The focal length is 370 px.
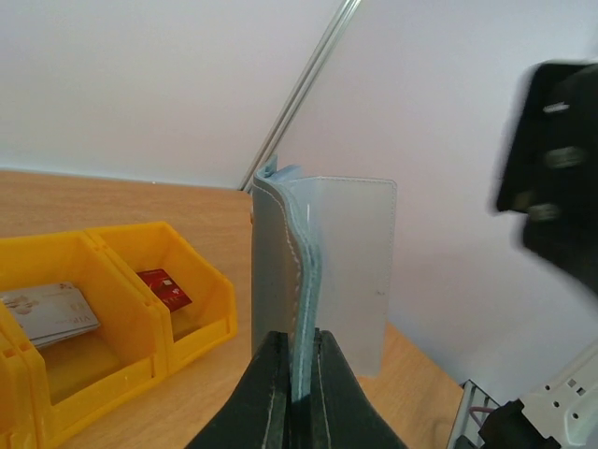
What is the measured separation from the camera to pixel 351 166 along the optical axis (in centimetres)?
89.4

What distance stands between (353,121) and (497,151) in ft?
1.07

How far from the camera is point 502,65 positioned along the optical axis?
0.72m

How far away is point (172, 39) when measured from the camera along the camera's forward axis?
25.44 inches

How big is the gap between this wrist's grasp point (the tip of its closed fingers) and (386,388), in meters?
0.57

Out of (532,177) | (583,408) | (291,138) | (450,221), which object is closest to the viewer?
(532,177)

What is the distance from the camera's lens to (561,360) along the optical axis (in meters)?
0.69

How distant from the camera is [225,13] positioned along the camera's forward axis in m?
0.69

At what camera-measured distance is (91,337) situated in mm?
382

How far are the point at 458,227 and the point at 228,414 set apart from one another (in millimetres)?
798

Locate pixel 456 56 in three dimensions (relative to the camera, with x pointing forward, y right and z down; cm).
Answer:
(77.0, 34.0, -35.0)

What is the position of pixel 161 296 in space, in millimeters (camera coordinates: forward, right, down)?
(452, -167, 92)

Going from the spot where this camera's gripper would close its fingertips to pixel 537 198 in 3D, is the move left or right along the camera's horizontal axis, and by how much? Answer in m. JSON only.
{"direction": "right", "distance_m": 0.088}

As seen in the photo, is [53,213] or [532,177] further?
[53,213]

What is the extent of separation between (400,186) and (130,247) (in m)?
0.60

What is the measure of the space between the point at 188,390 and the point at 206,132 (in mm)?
591

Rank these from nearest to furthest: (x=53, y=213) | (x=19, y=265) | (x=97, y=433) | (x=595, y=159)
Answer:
(x=595, y=159)
(x=97, y=433)
(x=19, y=265)
(x=53, y=213)

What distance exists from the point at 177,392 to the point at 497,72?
31.28 inches

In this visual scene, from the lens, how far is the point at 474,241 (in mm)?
757

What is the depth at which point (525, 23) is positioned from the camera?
701 millimetres

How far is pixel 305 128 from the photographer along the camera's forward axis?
0.96 m

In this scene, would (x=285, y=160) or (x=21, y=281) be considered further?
(x=285, y=160)

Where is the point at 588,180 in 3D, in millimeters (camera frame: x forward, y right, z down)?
(117, 94, -13)

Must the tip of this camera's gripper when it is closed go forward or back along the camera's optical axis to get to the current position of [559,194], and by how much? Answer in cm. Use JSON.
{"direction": "forward", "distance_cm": 3.1}

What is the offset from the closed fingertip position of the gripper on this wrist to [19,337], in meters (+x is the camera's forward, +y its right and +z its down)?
(0.167, -0.201, 0.050)

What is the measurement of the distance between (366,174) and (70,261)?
0.66 meters
